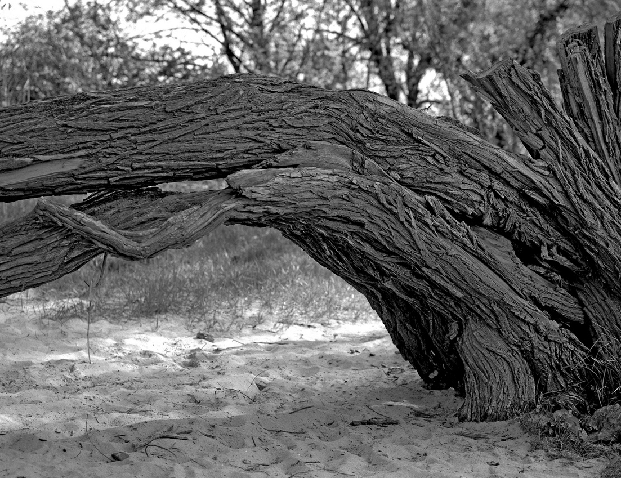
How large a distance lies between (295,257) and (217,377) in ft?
10.8

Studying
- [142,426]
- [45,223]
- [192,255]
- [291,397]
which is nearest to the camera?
[45,223]

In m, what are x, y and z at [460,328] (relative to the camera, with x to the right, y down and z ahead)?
(0.83, 0.50, 3.88)

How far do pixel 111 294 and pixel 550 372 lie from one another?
3.70 meters

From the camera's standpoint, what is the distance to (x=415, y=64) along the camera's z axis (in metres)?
13.2

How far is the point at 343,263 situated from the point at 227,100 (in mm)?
1058

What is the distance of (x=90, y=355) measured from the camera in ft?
15.8

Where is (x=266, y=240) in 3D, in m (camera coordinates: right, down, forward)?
(-0.53, 0.01, 8.53)

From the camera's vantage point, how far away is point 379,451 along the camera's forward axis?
3.51 m

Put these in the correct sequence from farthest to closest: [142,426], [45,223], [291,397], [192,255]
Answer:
[192,255] > [291,397] > [142,426] > [45,223]

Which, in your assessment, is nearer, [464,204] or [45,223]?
[45,223]

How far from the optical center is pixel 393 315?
4.23m

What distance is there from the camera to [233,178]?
322 centimetres

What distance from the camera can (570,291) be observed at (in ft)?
12.9

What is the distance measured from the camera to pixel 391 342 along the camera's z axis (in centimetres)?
575

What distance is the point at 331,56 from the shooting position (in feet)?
40.0

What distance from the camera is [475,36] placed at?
12796 mm

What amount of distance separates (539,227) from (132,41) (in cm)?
994

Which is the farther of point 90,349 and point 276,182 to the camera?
point 90,349

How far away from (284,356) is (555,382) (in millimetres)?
2020

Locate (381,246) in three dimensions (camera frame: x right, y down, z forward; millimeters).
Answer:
(364, 40, 3587)

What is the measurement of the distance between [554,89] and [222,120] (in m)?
11.7

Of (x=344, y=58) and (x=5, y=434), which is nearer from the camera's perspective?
(x=5, y=434)
